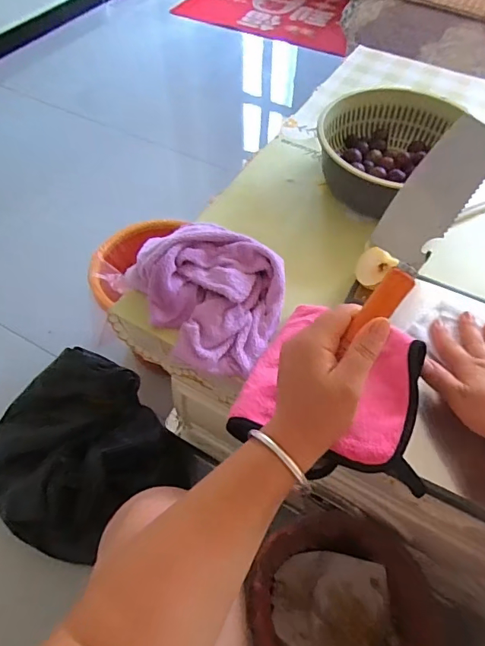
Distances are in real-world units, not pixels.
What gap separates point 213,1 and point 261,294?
244.8cm

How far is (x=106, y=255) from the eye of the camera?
92.2 cm

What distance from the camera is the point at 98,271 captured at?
2.971 feet

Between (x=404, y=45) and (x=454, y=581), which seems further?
(x=404, y=45)

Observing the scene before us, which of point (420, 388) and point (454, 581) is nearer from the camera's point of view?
point (420, 388)

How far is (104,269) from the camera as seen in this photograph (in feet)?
3.01

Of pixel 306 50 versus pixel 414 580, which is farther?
pixel 306 50

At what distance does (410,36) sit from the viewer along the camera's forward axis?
1.23 metres

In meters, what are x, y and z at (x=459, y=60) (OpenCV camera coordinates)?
(0.542, -0.656, 1.149)

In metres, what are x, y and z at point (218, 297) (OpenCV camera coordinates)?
(-0.027, -0.029, 0.518)

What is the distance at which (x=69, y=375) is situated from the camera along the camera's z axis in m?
0.79

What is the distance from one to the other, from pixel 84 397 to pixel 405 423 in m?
0.57

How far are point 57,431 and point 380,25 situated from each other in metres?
1.30

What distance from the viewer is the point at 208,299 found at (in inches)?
20.54

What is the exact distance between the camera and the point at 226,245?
53.8 centimetres

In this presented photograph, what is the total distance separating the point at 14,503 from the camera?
765 mm

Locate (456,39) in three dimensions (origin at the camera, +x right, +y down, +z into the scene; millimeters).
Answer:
(536, -709, 1153)

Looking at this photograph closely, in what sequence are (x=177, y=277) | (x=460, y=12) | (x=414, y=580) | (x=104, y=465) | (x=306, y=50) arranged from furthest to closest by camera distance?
1. (x=306, y=50)
2. (x=460, y=12)
3. (x=104, y=465)
4. (x=414, y=580)
5. (x=177, y=277)

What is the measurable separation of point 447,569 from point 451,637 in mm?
129

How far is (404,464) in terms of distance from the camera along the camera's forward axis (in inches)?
16.10

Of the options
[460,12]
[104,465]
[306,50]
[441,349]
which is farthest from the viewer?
[306,50]

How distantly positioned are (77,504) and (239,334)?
413 mm

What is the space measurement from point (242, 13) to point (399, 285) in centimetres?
245.0
